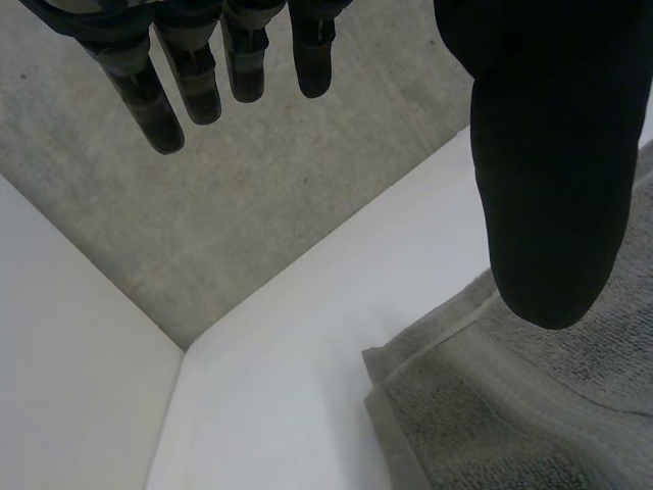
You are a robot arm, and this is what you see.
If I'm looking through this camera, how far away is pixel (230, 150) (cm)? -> 65.1
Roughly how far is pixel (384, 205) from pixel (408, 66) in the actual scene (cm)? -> 23.8
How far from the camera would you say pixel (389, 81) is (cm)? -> 67.0
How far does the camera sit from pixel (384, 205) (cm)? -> 66.6
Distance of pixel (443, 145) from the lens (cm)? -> 71.3
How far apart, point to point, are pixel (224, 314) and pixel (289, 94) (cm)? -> 39.5
